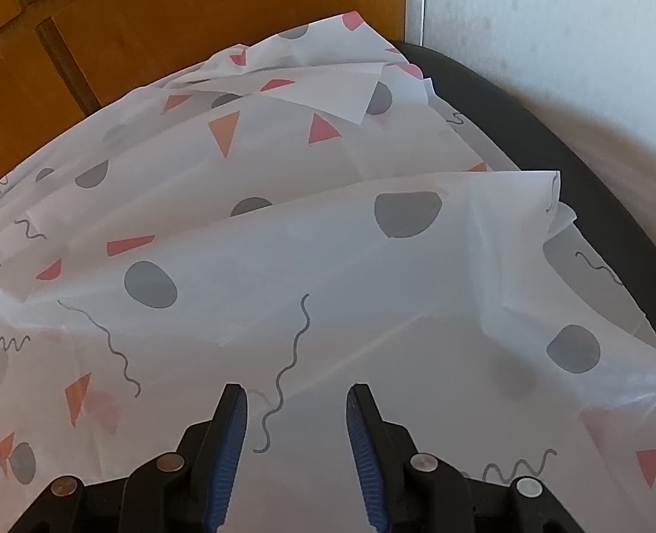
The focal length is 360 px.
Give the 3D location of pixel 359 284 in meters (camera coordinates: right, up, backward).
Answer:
(0.015, -0.008, -0.174)

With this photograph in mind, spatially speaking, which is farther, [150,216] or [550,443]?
[150,216]

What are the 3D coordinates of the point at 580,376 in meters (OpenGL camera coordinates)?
(0.134, -0.053, -0.149)

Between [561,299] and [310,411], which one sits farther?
[561,299]

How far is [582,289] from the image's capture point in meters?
0.194

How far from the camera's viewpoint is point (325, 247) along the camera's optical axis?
167mm

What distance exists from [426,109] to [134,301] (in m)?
0.261

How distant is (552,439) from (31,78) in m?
0.482

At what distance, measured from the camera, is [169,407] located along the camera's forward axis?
0.168 m

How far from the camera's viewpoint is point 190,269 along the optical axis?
0.171 m

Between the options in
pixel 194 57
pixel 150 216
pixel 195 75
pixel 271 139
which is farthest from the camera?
pixel 194 57

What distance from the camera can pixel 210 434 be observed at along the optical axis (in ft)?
0.271

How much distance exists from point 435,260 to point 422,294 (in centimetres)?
2.1

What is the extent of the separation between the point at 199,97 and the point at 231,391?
10.97 inches

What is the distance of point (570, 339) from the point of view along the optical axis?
0.145 meters

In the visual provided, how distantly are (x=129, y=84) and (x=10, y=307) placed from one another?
0.240 m

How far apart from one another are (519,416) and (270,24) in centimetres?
40.4

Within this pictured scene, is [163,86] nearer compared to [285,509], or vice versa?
[285,509]

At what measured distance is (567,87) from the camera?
0.255 m

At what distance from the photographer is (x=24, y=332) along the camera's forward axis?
0.638ft

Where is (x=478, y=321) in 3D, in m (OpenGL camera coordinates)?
(0.080, -0.027, -0.176)

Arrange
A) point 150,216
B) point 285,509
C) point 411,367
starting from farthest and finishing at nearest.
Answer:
point 150,216 → point 411,367 → point 285,509

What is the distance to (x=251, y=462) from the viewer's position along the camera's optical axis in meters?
0.152
